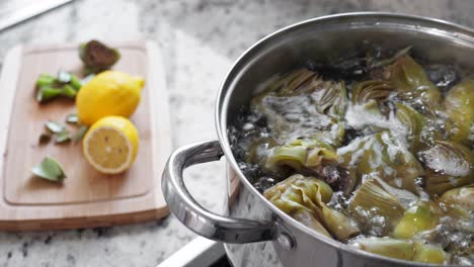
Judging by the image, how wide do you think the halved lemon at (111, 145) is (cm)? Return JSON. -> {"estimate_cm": 5.8}
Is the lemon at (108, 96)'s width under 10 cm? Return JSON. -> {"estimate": true}
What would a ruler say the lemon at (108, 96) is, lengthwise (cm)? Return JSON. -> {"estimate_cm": 8.1}
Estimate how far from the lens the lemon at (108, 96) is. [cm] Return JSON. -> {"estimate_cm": 108.1}
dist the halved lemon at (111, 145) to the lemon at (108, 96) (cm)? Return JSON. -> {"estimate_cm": 6.6}
